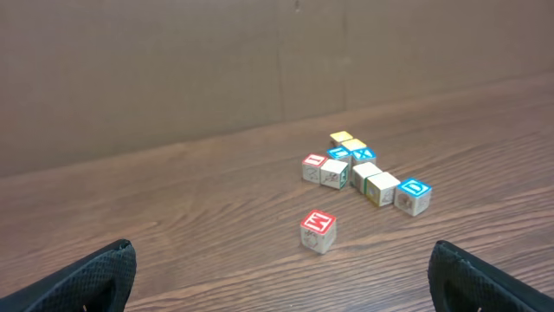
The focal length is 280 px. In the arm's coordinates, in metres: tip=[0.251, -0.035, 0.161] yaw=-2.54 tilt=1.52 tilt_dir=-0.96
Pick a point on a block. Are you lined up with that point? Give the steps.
Block: pixel (318, 225)
Where the gripper would land if it went straight down: below the picture
Gap right in the picture ≈ 0.031 m
Gap up in the picture ≈ 0.162 m
Picture right, in the arm's axes = (cos(yaw), sin(yaw)) = (cos(-2.54), sin(-2.54)) = (-0.824, -0.566)
Picture up, in the arm's axes = (-sin(yaw), cos(yaw)) = (0.566, -0.824)
Move = gap right × picture right + gap up × picture up = 0.031 × (-0.824, -0.566) + 0.162 × (0.566, -0.824) = (0.066, -0.151) m
New position = tip + move = (0.251, -0.035) + (0.066, -0.151) = (0.317, -0.186) m
Distance to move = √(0.066² + (-0.151)²) = 0.165 m
Lined up (within 0.02 m)? 0.165 ≥ 0.02, so no
